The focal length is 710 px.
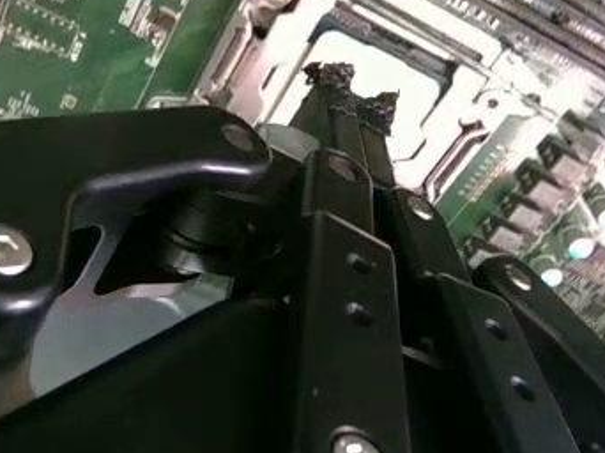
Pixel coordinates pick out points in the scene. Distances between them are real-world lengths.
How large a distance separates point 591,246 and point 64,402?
200 mm

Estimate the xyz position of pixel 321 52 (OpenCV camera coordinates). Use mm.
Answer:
(5, -47, 187)

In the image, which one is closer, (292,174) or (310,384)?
(310,384)

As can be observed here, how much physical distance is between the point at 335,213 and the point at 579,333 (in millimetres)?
43

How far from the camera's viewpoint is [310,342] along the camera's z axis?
7.6cm

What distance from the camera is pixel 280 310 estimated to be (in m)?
0.089

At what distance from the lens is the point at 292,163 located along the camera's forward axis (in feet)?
0.403

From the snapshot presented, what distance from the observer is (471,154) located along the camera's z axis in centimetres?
21.2

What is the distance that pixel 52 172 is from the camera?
8.5 centimetres

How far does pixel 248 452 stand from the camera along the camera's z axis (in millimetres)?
69

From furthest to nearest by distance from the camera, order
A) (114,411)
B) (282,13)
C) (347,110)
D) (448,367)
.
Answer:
(282,13) → (347,110) → (448,367) → (114,411)

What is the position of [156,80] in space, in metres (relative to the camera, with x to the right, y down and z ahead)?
(-0.043, -0.043, 0.201)

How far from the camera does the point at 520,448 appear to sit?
2.94 inches

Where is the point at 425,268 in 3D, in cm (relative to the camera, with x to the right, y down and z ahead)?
(1.8, 0.6, 10.7)

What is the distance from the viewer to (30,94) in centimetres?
20.4

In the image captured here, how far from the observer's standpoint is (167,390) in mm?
71

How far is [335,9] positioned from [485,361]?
0.124m

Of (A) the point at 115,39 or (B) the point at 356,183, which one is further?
(A) the point at 115,39

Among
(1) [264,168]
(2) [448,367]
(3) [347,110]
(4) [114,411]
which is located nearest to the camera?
(4) [114,411]

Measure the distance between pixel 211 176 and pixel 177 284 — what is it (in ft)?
0.059

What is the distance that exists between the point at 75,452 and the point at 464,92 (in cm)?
16.2
